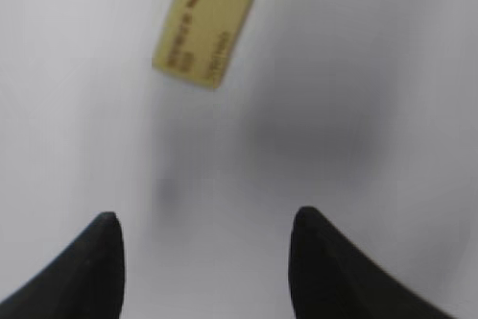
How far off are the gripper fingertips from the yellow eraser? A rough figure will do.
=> Around 7 centimeters to the yellow eraser.
